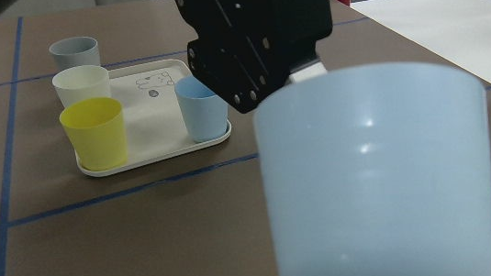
**Question:** From the camera, how far is the yellow cup?
(A) 1.14 metres
(B) 0.53 metres
**Answer:** (B) 0.53 metres

**Question:** Whats the length of the yellow cup
(A) 0.02 metres
(B) 0.10 metres
(C) 0.05 metres
(D) 0.01 metres
**Answer:** (B) 0.10 metres

